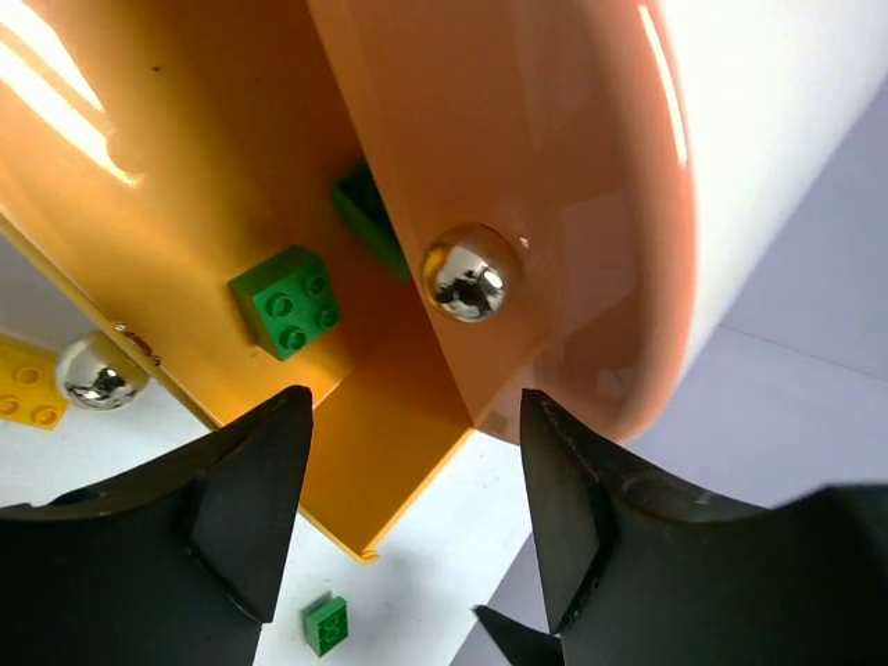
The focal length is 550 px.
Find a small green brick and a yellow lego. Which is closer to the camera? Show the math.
Small green brick: at (285, 297), depth ≈ 20.1 cm
Yellow lego: at (32, 401), depth ≈ 24.7 cm
Comparison: 20.1 < 24.7
Closer: small green brick
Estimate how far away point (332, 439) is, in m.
0.24
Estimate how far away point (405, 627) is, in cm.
60.7
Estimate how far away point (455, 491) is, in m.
0.58
